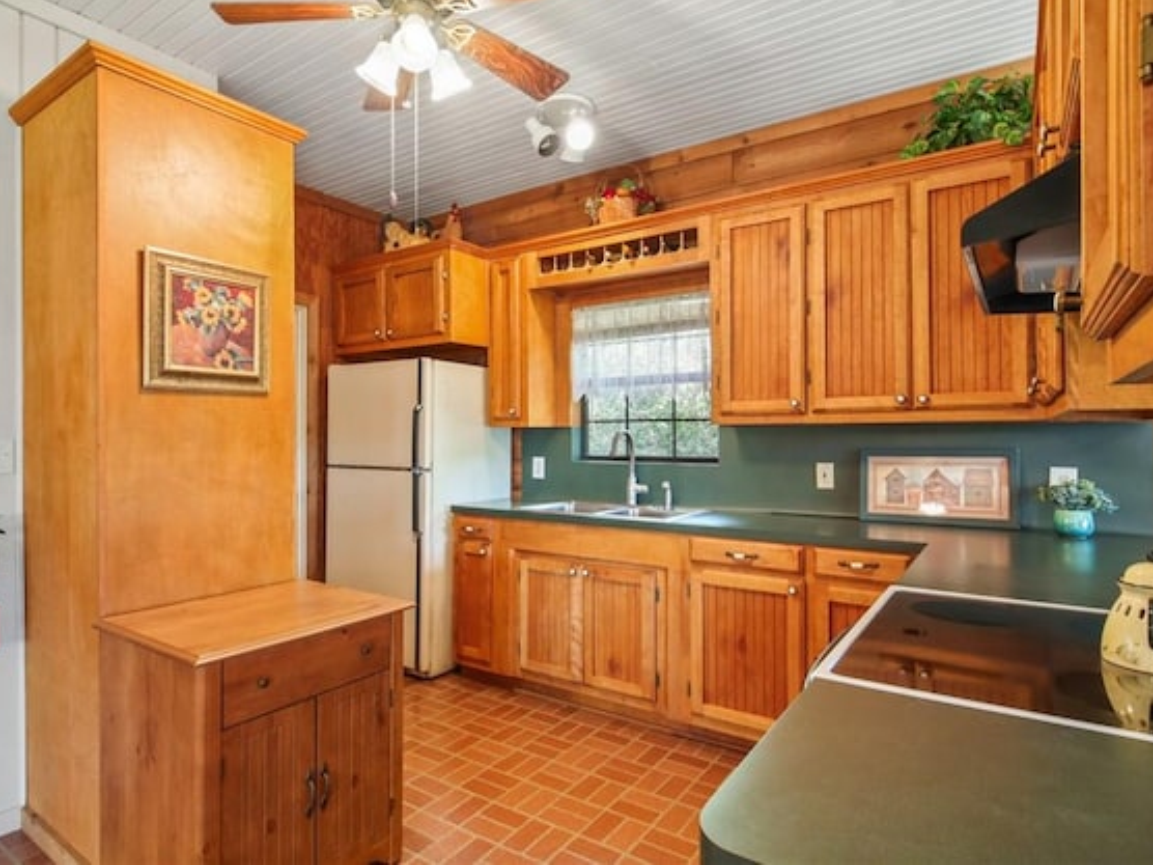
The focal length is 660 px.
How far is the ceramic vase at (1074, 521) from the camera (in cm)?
235.0
